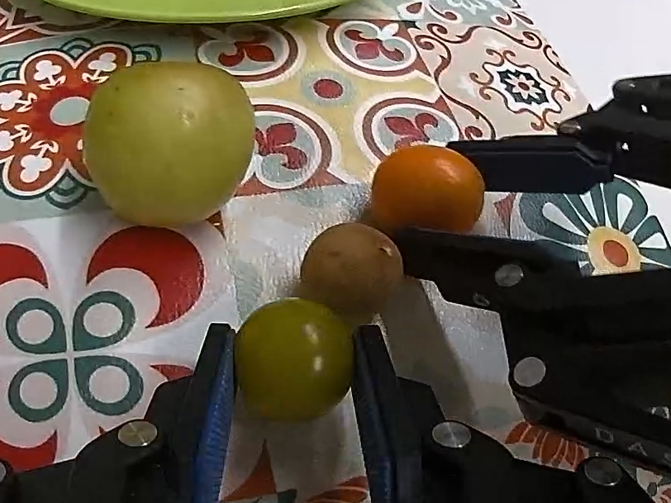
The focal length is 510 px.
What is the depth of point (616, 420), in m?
0.074
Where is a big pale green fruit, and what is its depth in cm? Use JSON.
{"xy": [168, 132], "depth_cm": 12.2}
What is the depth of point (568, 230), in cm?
17.8
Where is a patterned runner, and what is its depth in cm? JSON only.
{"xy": [62, 311], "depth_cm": 13.4}
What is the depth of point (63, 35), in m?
0.194
